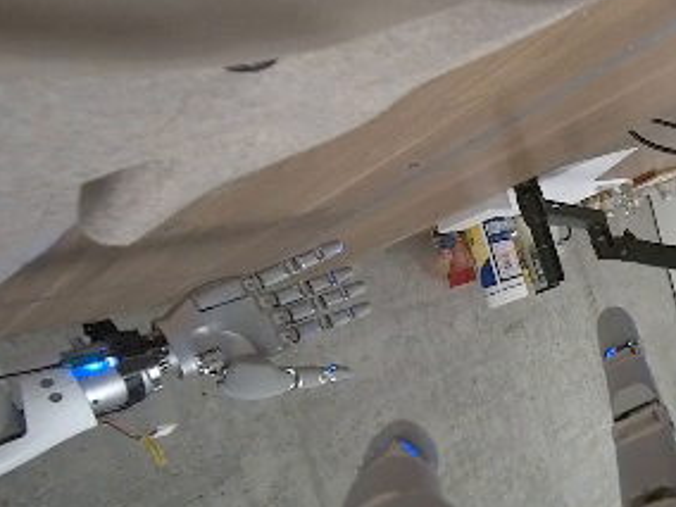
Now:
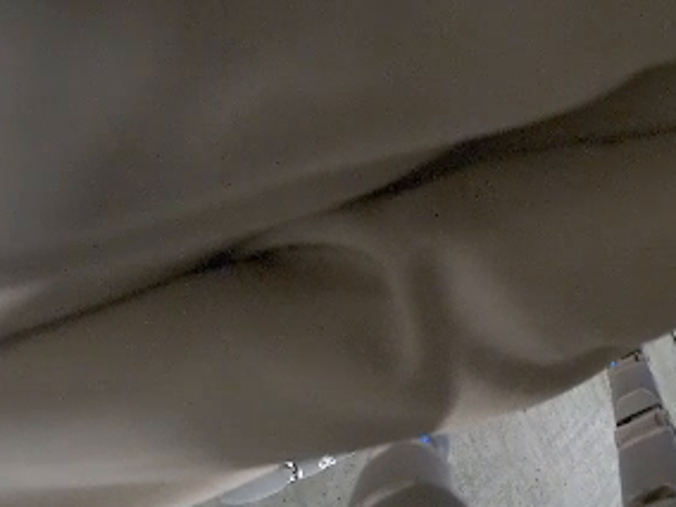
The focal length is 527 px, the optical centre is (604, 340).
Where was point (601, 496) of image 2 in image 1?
[601, 496]
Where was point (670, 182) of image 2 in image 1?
out of view
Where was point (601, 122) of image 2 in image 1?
out of view
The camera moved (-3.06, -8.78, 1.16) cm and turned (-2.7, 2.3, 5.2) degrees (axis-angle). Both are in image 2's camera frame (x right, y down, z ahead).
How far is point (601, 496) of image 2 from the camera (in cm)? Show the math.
Same point in image 1: (601, 496)
Lens distortion: small, but non-square pixels can throw off triangulation
Estimated depth ≈ 189.4 cm
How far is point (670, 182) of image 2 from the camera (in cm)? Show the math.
Same point in image 1: out of view, so can't triangulate
Estimated depth ≈ 7.9 cm
